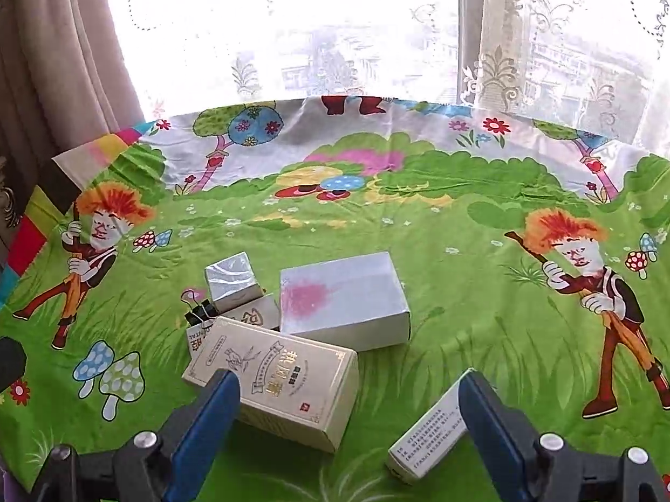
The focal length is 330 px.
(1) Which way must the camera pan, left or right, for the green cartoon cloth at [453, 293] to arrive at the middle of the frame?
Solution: right
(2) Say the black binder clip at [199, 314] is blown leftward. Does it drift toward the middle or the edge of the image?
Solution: the edge
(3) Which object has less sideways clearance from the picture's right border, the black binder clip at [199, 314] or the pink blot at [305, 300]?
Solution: the pink blot
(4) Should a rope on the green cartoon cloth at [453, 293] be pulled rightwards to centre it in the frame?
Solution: no
